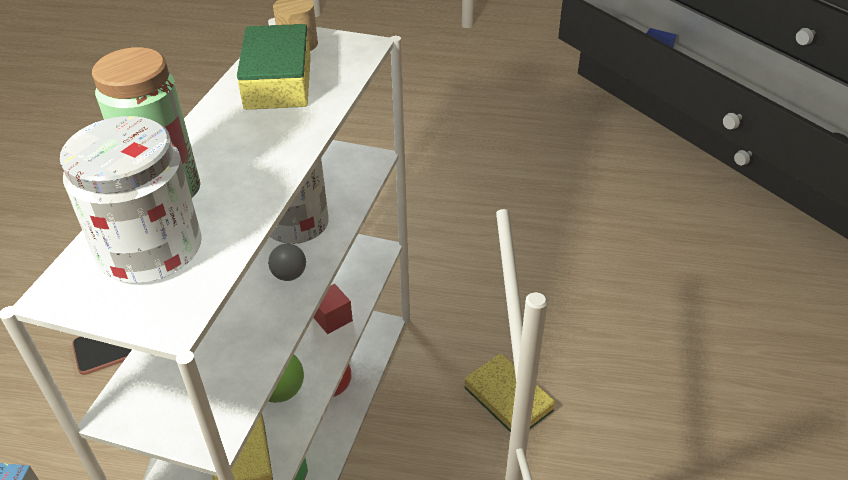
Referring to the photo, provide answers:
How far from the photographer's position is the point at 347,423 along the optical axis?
1.10m

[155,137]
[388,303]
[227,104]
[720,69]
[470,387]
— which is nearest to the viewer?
[155,137]

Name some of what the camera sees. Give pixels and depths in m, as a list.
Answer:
- sponge (274, 67): 0.788 m
- jar (131, 198): 0.570 m

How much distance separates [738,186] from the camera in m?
1.48

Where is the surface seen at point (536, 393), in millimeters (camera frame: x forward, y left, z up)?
(1112, -157, -214)

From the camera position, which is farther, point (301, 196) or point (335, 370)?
point (335, 370)

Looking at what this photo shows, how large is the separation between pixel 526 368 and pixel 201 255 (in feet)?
0.98

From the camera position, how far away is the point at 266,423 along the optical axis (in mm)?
912

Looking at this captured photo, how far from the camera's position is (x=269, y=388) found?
752mm

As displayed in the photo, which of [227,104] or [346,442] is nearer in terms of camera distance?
[227,104]

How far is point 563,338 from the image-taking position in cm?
121.5

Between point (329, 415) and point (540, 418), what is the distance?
0.29m

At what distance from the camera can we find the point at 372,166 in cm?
99.8

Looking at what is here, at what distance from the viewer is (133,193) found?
0.57 meters

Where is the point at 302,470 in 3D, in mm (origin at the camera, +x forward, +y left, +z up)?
(1020, 155, -295)

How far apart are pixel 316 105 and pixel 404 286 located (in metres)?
0.43

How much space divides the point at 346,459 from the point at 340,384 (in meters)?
0.10

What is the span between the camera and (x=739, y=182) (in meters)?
1.48
